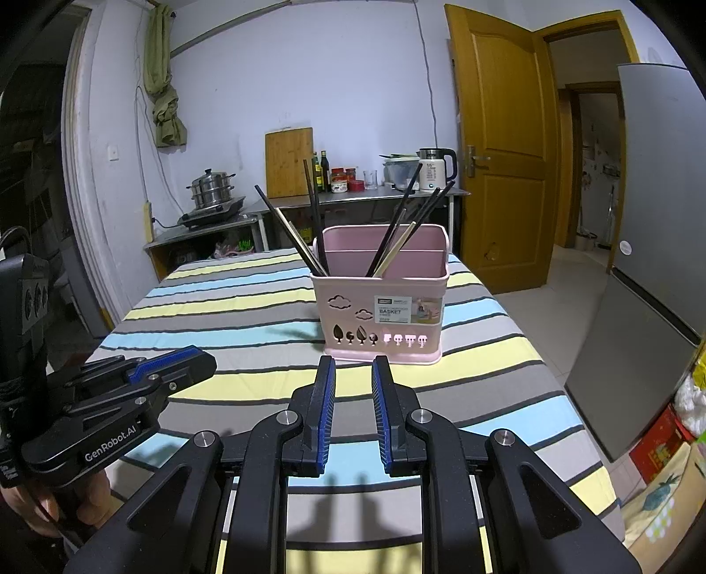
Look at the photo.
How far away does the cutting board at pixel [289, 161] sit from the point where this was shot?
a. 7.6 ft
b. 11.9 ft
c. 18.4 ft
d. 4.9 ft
d
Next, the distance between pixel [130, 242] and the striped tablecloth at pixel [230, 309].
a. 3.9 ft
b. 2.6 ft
a
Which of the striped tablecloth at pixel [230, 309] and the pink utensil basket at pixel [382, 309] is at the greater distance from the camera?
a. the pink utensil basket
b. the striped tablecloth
b
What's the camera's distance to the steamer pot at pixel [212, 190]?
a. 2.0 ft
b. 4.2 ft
b
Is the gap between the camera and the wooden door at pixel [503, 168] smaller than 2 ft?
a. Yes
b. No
b
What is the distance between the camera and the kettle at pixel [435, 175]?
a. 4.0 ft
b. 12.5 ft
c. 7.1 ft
a
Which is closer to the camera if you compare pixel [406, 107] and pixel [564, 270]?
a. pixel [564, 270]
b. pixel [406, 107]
b
